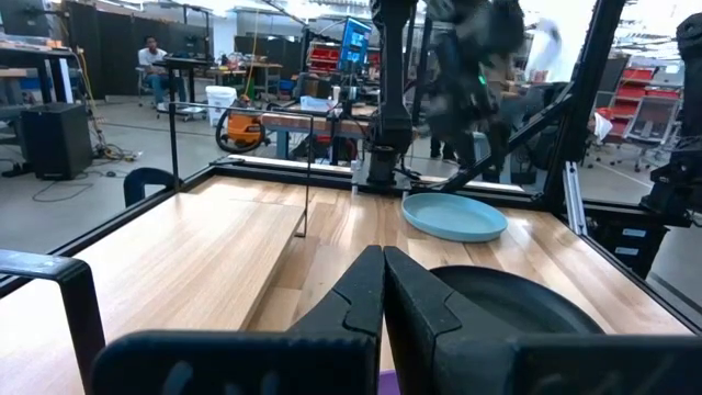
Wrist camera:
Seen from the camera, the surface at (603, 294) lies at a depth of 18.3 inches.
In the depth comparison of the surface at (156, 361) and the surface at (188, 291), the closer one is the surface at (156, 361).
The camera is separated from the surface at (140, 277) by 13.2 inches.
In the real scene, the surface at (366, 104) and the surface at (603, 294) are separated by 72.1 inches, point to point.
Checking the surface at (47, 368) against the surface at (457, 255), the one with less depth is the surface at (47, 368).
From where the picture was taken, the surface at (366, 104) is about 84.2 inches away.
